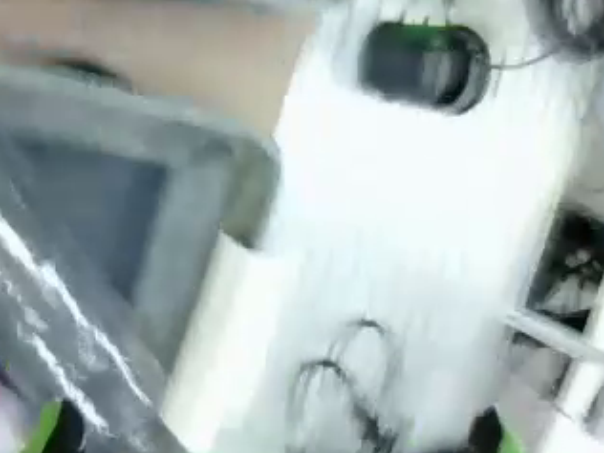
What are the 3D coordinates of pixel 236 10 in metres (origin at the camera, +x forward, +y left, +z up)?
(0.434, 0.041, 0.140)

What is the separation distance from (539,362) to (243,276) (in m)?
0.647

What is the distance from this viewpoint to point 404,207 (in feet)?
2.385

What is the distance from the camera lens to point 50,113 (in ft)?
1.255

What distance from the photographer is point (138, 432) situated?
414 mm

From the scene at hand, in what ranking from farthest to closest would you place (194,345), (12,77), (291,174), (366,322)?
(366,322) → (291,174) → (194,345) → (12,77)

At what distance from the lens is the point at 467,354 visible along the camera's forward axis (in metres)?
0.841

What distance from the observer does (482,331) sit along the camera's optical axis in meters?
0.845

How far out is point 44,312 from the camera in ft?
1.207

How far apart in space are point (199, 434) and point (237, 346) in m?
0.061

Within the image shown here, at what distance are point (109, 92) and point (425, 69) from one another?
0.359 m

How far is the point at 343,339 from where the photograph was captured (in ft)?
2.396

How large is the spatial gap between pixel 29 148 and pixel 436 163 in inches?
18.20

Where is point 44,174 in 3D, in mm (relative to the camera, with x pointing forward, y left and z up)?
(395, 153, 32)

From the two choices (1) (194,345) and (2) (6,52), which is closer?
(2) (6,52)

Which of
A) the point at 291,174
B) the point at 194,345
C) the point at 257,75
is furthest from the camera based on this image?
the point at 291,174

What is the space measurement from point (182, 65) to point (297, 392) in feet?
1.341

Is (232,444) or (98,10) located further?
(232,444)

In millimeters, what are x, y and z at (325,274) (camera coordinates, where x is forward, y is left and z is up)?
(698, -25, -48)

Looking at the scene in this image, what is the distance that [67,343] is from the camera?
1.239ft

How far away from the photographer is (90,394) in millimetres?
391

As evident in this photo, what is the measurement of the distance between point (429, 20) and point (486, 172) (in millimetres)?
197
